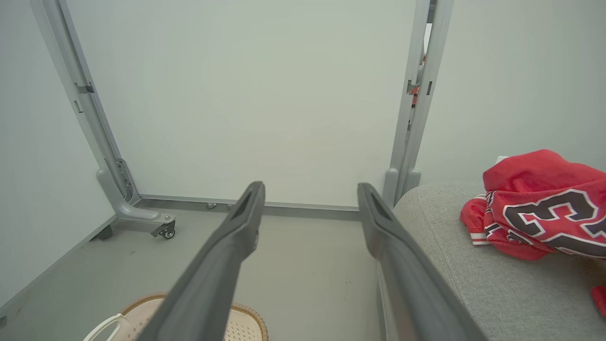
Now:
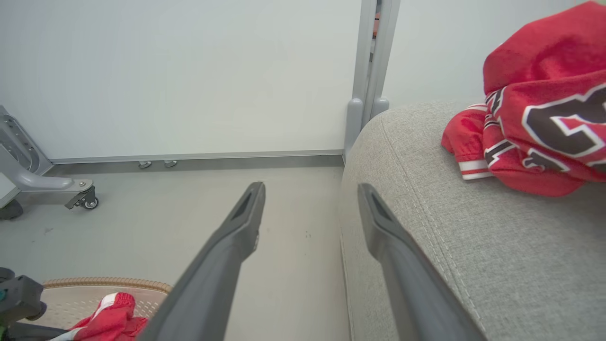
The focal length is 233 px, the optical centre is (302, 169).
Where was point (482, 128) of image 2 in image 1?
[484, 212]
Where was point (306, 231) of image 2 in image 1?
[346, 278]
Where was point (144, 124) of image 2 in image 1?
[221, 175]
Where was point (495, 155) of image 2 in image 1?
[490, 231]
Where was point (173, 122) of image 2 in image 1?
[243, 175]
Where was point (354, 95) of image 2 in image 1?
[391, 166]
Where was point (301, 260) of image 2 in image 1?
[342, 303]
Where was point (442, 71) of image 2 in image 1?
[467, 151]
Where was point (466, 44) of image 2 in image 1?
[486, 132]
